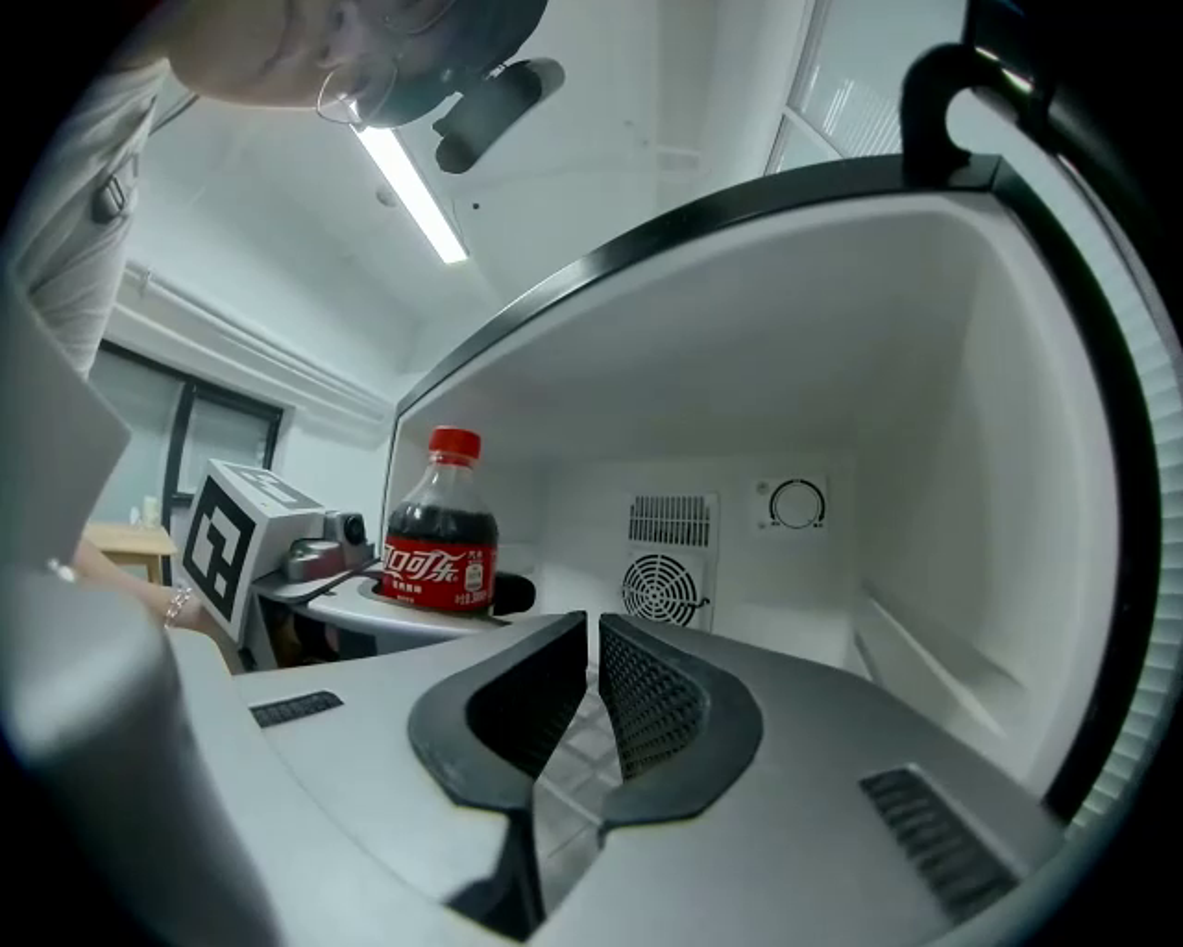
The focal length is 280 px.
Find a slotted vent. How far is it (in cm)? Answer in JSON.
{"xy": [671, 520], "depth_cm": 26.5}
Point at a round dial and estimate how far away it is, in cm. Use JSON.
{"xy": [799, 504], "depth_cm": 19.3}
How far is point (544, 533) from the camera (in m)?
0.367
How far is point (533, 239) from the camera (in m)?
1.941
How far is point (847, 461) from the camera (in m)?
0.171
